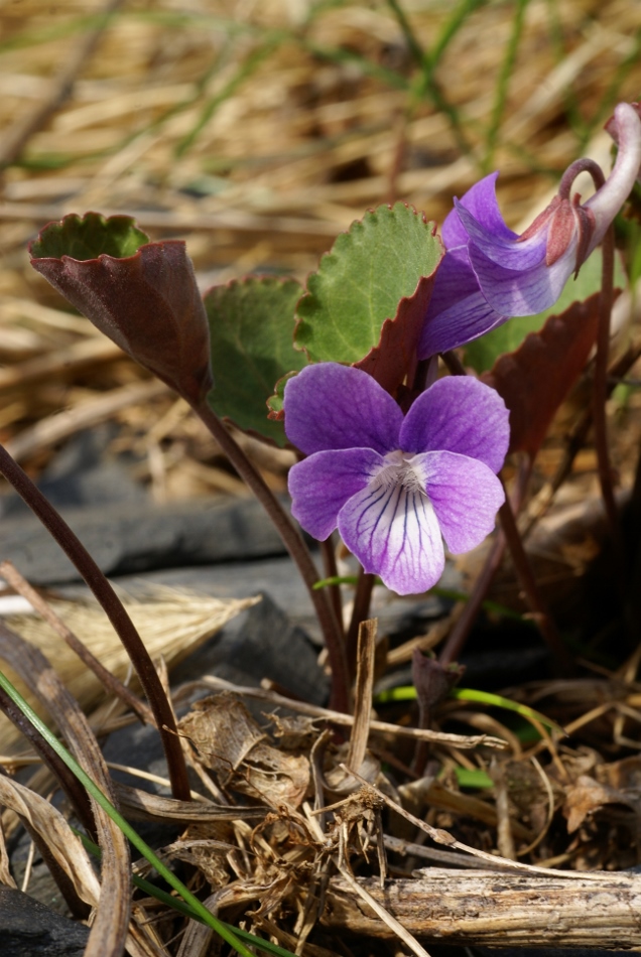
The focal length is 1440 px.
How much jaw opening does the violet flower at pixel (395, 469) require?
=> around 1.9 cm
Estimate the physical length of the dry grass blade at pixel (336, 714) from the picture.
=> around 3.1 cm
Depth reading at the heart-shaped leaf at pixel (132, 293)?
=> around 12.0 cm
